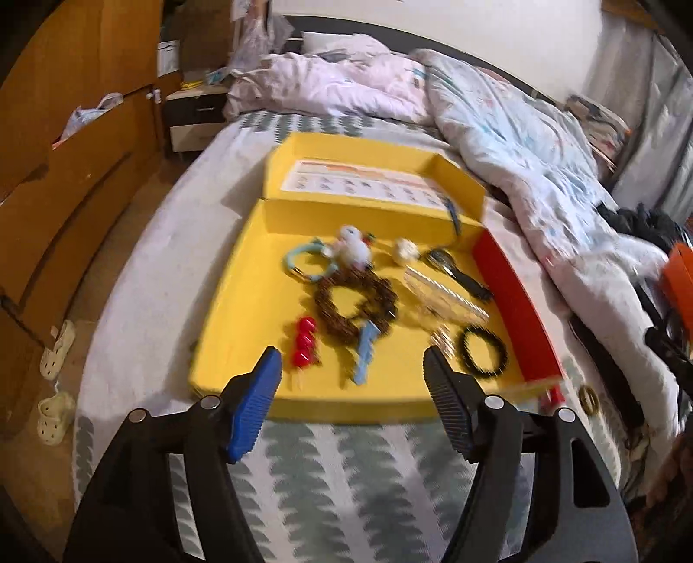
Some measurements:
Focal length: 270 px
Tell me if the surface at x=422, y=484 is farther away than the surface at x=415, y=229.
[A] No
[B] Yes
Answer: A
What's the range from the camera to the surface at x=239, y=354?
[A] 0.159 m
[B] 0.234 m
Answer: B
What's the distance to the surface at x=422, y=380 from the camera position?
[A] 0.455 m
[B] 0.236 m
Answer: B
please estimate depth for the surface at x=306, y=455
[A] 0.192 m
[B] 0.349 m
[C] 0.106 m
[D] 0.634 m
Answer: A
